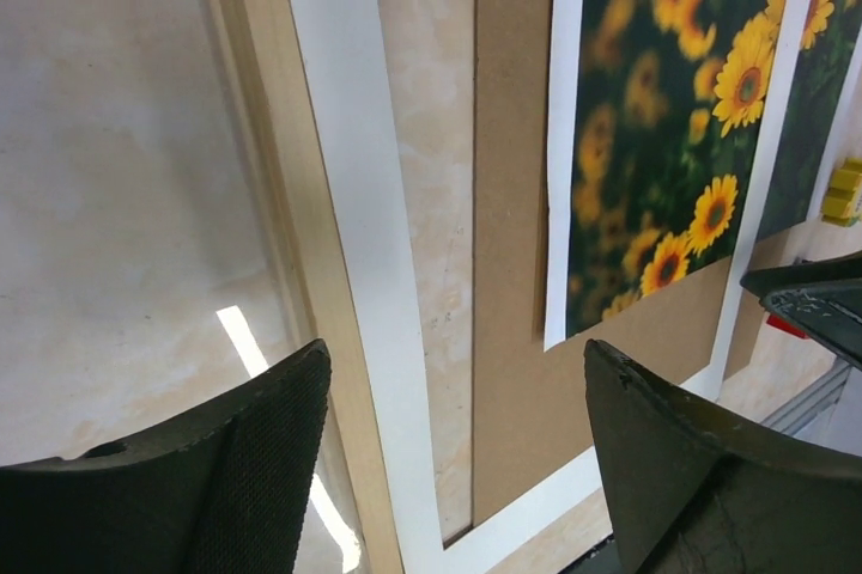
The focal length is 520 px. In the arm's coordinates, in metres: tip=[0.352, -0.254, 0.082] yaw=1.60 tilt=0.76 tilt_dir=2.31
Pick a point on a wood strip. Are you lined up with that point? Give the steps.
Wood strip: pixel (260, 47)
Where the gripper would land if lowered straight down: (359, 284)
Offset right in the image ≈ -0.028 m
Offset up in the image ≈ 0.081 m
Image right, in the arm's axes = (cos(yaw), sin(yaw)) = (cos(1.60), sin(1.60)) = (-0.029, 1.000)
Image up, in the arm's axes = (-sin(yaw), cos(yaw)) = (-1.000, -0.029)
Move = offset right · image right + offset up · image up = -0.028 · (-0.029, 1.000) + 0.081 · (-1.000, -0.029) = (-0.080, -0.030) m
Target = tip + move = (0.352, -0.254) + (-0.080, -0.030) = (0.272, -0.284) m
Distance to move = √((-0.080)² + (-0.030)²) = 0.085 m
Lined up (within 0.02 m)? 0.085 ≥ 0.02, so no
